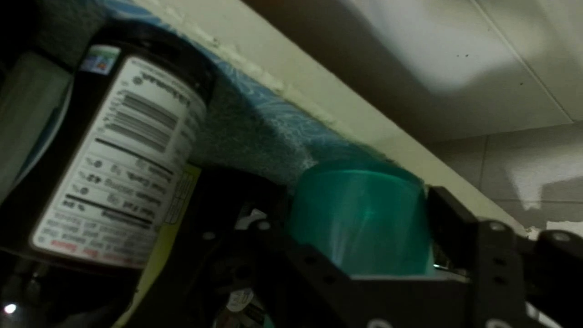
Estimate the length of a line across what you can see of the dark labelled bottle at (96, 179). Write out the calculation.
Actual size ≈ 7.7 cm
Edges: (61, 265), (158, 28)
Size in the image = √((158 - 61)² + (265 - 28)²) = 256 px
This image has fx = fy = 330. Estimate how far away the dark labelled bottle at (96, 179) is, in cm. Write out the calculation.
Distance from the camera = focal length · actual size / size in the image = 330 · 7.7 / 256 = 9.9 cm
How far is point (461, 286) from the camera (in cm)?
9.3
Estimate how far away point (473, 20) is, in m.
0.191
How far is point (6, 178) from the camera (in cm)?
15.5
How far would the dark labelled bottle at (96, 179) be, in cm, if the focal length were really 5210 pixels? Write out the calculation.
Distance from the camera = focal length · actual size / size in the image = 5210 · 7.7 / 256 = 156.7 cm
